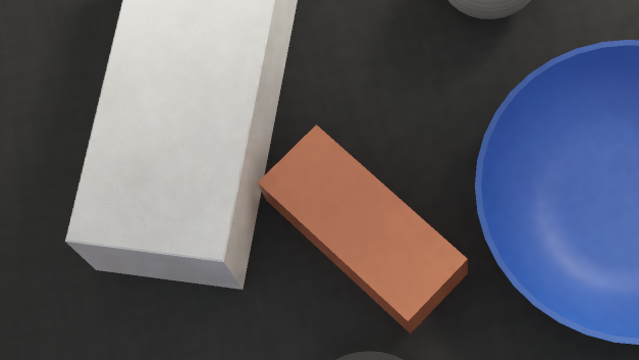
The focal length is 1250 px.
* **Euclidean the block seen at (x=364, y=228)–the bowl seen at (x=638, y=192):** 14.1 cm
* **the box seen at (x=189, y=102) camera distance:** 60.9 cm
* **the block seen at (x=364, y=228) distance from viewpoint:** 60.6 cm
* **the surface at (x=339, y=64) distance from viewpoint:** 66.7 cm
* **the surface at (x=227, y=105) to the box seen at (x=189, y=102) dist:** 1.9 cm
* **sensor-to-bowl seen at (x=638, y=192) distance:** 62.1 cm
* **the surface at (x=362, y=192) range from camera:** 61.2 cm
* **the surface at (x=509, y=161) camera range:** 61.9 cm
